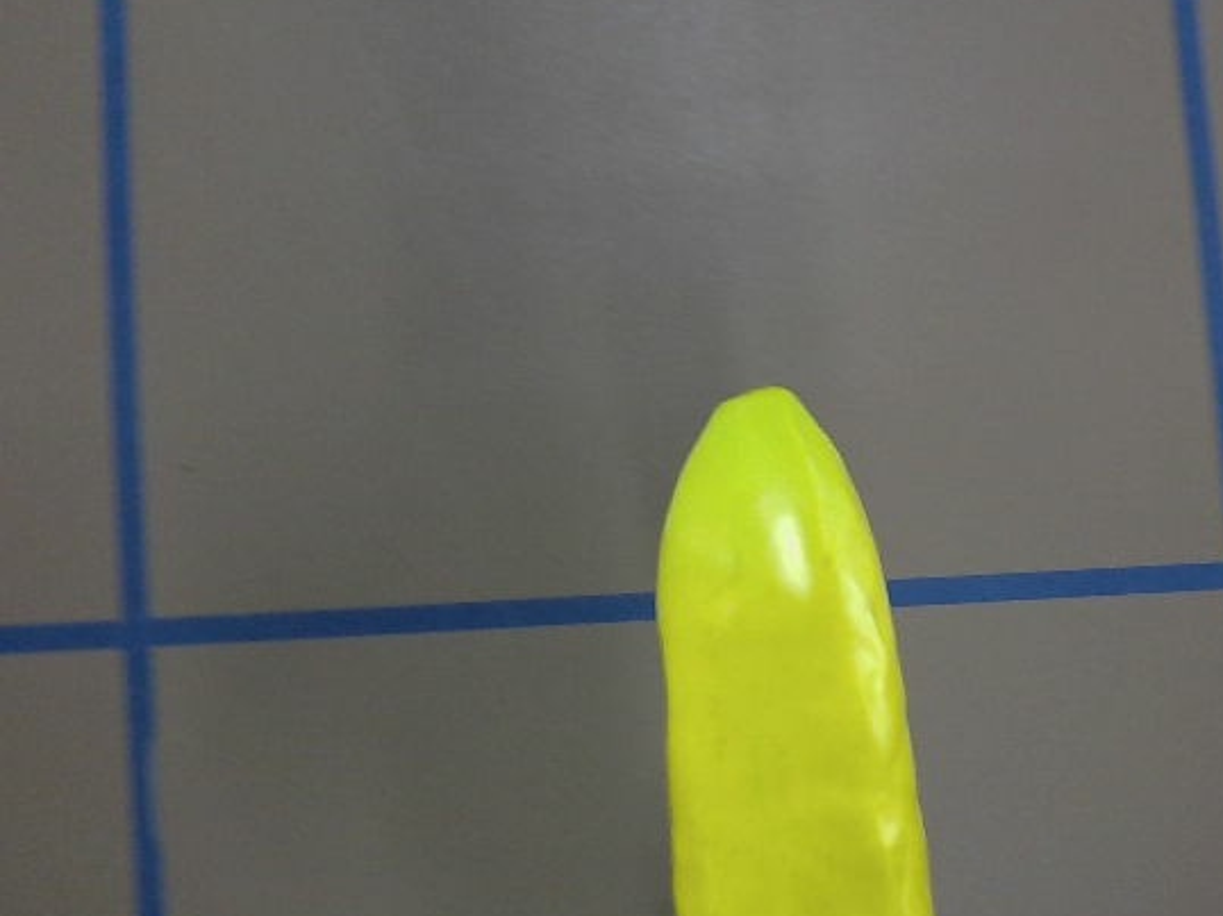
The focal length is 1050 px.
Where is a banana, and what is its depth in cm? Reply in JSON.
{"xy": [801, 853], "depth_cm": 13.6}
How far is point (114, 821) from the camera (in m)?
0.369
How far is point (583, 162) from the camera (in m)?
0.389
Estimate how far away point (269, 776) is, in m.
0.372
